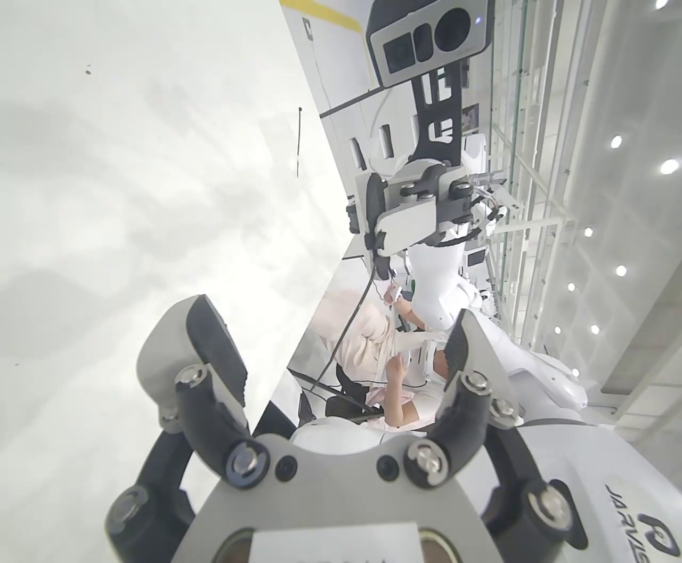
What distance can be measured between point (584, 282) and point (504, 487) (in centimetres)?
514.0

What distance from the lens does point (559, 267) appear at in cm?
393.8

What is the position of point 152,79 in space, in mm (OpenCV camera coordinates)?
(-176, -201, 231)

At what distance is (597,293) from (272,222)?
4.892m

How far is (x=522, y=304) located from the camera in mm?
4638

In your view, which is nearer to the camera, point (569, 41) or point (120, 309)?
point (120, 309)

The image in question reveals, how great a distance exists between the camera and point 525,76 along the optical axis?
3549mm

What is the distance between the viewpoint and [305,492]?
0.168 feet

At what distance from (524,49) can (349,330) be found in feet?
16.613

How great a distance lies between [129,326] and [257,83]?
39.2 centimetres

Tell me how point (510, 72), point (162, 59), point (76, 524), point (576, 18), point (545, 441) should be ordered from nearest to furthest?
point (76, 524) < point (162, 59) < point (545, 441) < point (576, 18) < point (510, 72)

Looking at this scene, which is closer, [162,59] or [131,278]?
[131,278]

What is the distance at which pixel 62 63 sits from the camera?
0.571 feet

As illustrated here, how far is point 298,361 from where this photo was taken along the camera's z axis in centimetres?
126.5

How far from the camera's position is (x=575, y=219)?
3598 millimetres

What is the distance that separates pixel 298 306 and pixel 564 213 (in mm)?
5042

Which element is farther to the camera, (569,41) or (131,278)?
(569,41)

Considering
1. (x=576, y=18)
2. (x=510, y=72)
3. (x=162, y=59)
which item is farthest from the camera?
(x=510, y=72)

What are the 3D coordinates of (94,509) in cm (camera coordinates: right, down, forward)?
(-17.7, 16.5, 17.4)

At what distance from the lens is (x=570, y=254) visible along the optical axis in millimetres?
3772

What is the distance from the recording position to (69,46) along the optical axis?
178mm

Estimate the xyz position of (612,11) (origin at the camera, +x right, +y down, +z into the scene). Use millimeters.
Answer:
(3120, -3073, 2640)

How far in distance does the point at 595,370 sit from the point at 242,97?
5.294 meters
